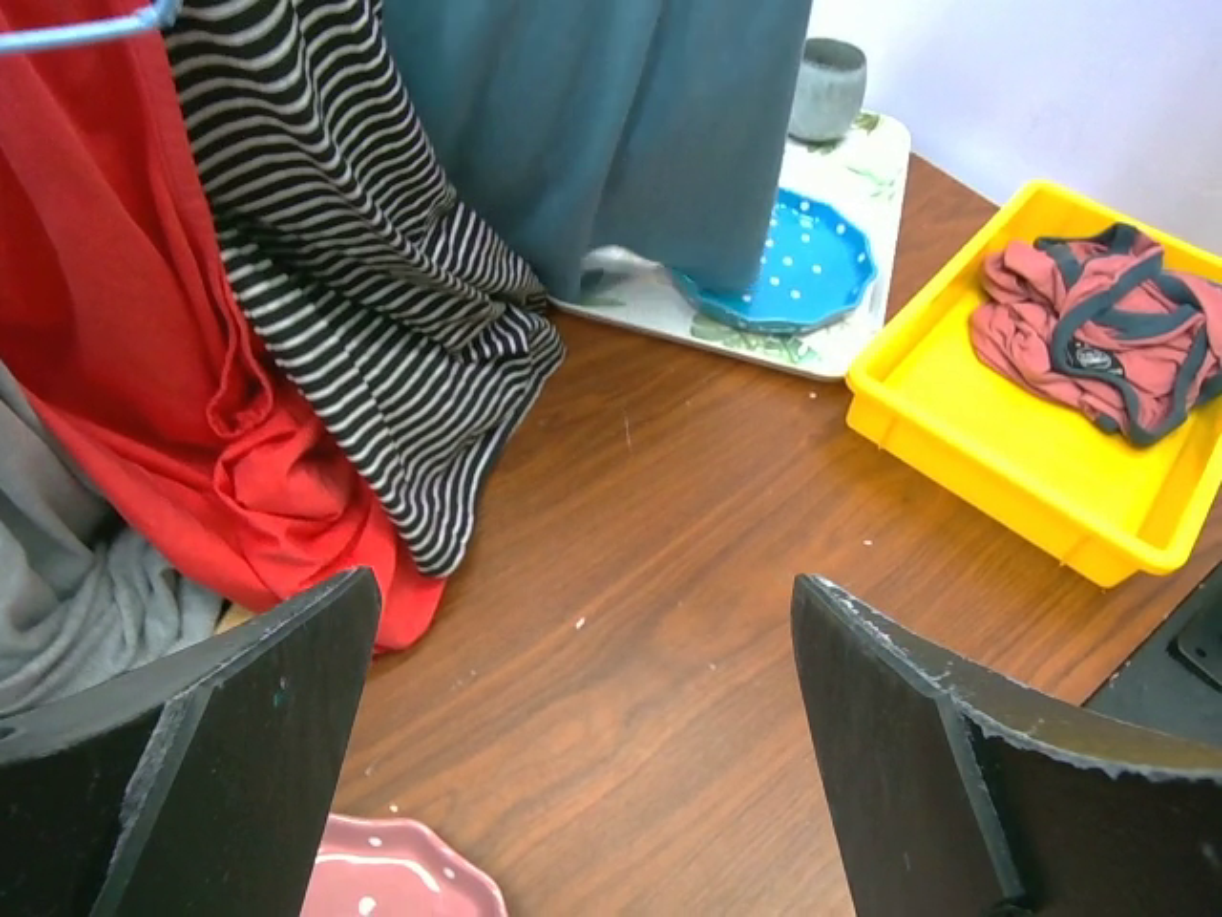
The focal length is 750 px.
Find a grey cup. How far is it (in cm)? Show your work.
Position in the image: (829, 96)
Opposite edges: (820, 142), (839, 40)
Size in pixels = √((839 - 820)² + (142 - 40)²) = 104 px
Real size ≈ 10.8 cm
Distance = focal length × real size / size in pixels = 750 × 10.8 / 104 = 77.9 cm
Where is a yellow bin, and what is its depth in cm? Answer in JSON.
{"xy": [1093, 478], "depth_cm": 57.5}
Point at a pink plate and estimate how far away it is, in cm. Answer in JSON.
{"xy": [379, 868], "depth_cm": 38.0}
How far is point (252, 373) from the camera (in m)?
0.376
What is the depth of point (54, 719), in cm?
7.7
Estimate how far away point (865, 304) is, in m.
0.672
